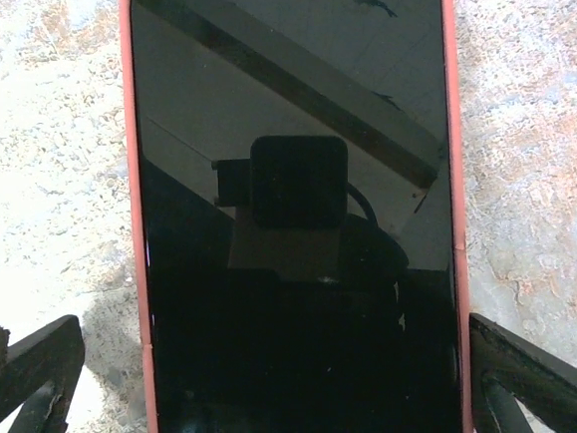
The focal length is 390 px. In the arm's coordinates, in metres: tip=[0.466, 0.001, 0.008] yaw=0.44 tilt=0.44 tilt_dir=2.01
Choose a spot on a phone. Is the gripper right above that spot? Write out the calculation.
Phone: pixel (292, 101)
Where the gripper would land: (270, 336)
Offset right in the picture ≈ 0.005 m
Offset up in the picture ≈ 0.055 m
Picture right, in the arm's axes = (cos(yaw), sin(yaw)) = (cos(0.44), sin(0.44)) = (0.905, 0.426)
Picture up, in the arm's axes = (-sin(yaw), cos(yaw)) = (-0.426, 0.905)
Move = offset right × picture right + offset up × picture up = 0.005 × (0.905, 0.426) + 0.055 × (-0.426, 0.905) = (-0.019, 0.052) m
Goal = tip + move = (0.466, 0.001) + (-0.019, 0.052) = (0.447, 0.053) m
Length of the move = √((-0.019)² + 0.052²) = 0.055 m
Lined up (within 0.02 m)? 0.055 ≥ 0.02, so no
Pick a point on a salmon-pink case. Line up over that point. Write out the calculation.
Salmon-pink case: pixel (135, 183)
Where the gripper would land: (270, 336)
Offset right in the picture ≈ -0.030 m
Offset up in the picture ≈ 0.037 m
Picture right, in the arm's axes = (cos(yaw), sin(yaw)) = (cos(0.44), sin(0.44)) = (0.905, 0.426)
Picture up, in the arm's axes = (-sin(yaw), cos(yaw)) = (-0.426, 0.905)
Move = offset right × picture right + offset up × picture up = -0.030 × (0.905, 0.426) + 0.037 × (-0.426, 0.905) = (-0.043, 0.021) m
Goal = tip + move = (0.466, 0.001) + (-0.043, 0.021) = (0.423, 0.022) m
Length of the move = √((-0.043)² + 0.021²) = 0.048 m
Lined up before the move (within 0.02 m)? 0.048 ≥ 0.02, so no
